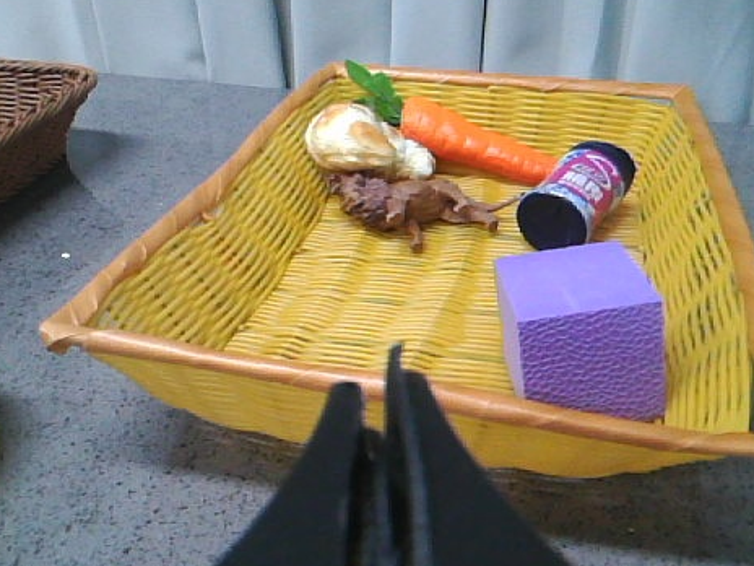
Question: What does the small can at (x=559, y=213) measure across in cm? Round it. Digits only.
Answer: 4

